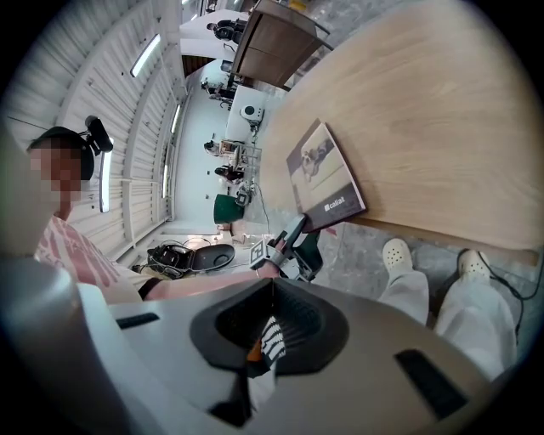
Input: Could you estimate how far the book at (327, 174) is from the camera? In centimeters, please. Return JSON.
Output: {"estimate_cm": 25.8}
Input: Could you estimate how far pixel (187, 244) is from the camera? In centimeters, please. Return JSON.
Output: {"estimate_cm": 272.3}
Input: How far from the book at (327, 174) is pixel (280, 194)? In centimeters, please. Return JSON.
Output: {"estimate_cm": 24.5}
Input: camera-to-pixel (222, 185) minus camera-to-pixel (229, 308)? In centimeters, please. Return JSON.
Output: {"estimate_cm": 440.1}
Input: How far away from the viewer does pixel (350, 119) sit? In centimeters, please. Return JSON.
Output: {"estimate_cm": 20.8}
